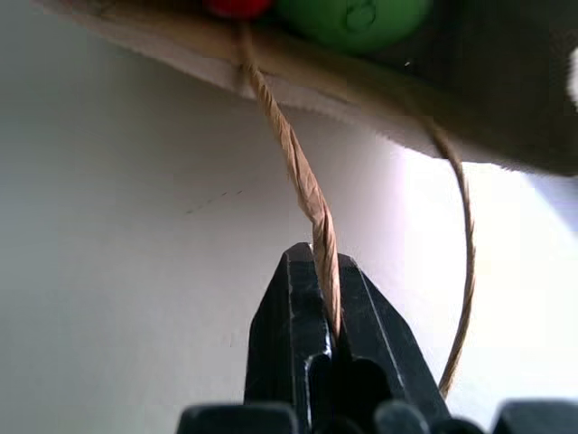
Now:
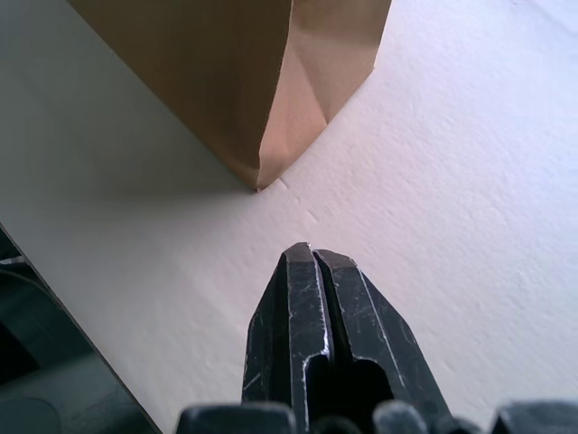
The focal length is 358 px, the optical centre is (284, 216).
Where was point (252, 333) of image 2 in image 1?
on the gripper
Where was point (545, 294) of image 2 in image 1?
out of view
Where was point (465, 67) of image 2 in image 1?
[475, 374]
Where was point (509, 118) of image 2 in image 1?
out of view
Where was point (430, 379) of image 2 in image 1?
on the gripper
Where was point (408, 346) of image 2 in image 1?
on the gripper
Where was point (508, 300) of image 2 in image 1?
out of view
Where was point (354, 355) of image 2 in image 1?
on the gripper
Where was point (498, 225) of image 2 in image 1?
out of view
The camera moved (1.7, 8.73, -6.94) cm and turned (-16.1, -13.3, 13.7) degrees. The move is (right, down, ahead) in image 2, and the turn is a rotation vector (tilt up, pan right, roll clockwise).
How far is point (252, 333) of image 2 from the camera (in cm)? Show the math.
Match in image 1: it moves with the camera, so can't triangulate
Estimated depth ≈ 6.6 cm
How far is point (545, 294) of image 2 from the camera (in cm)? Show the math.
Match in image 1: out of view, so can't triangulate
Estimated depth ≈ 15.7 cm
